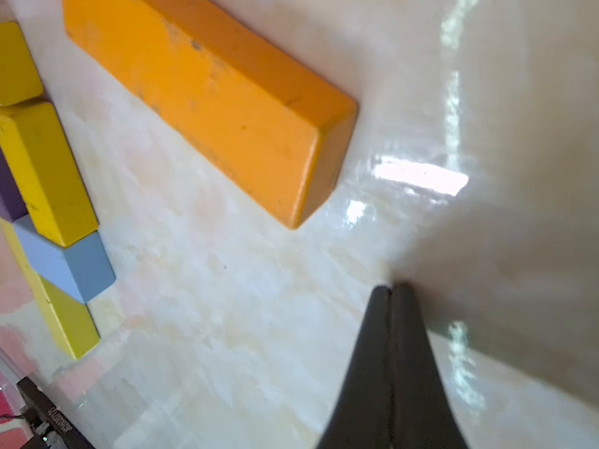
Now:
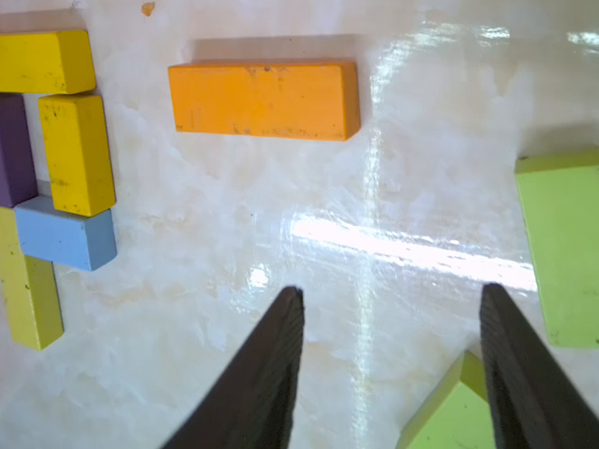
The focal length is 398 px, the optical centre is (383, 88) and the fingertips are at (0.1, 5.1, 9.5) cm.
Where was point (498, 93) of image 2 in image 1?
out of view
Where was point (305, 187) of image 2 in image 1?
[280, 245]
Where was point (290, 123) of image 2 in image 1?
[233, 165]
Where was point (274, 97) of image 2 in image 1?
[203, 99]
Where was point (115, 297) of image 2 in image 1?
[126, 319]
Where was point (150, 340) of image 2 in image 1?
[165, 369]
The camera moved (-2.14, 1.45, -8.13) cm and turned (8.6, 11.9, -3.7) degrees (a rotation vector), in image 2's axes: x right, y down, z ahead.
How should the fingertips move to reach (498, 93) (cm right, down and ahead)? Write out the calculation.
In image 1: out of view, so can't triangulate
Estimated depth ≈ 14.8 cm
Right of the camera = (x - centre x) * depth / focal length = (498 - 383) * 14.8 / 398 = 4.3 cm
Down from the camera = (y - centre y) * depth / focal length = (93 - 88) * 14.8 / 398 = 0.2 cm
Offset = (right, down, depth) - fingertips = (4.3, 0.2, 14.8) - (0.1, 5.1, 9.5) = (4.2, -4.9, 5.3) cm
Would closing now pinch that exact spot? no
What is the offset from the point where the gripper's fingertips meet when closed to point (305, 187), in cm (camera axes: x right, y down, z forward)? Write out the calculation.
In image 1: (280, 245)
Lens distortion: small
With the camera's turn undone = (280, 245) rotated by (-8.6, -11.9, 3.7) degrees = (159, 326)
Disparity in x = 159 - 305 = -146 px
Pixels from centre = 159 - 383 = -224 px
Depth = (focal length * move right - pixels from centre * move ahead) / disparity = (398 * (-2.14) - (-224) * (-8.13)) / (-146) = (-851.72 - 1821.12) / (-146) = -2672.84 / (-146) = 18.3 cm
Right of the camera ≈ -3.6 cm
Down from the camera ≈ 4.3 cm
Offset = (right, down, depth) - fingertips = (-3.6, 4.3, 18.3) - (0.1, 5.1, 9.5) = (-3.7, -0.8, 8.8) cm
Would closing now pinch that exact spot? no
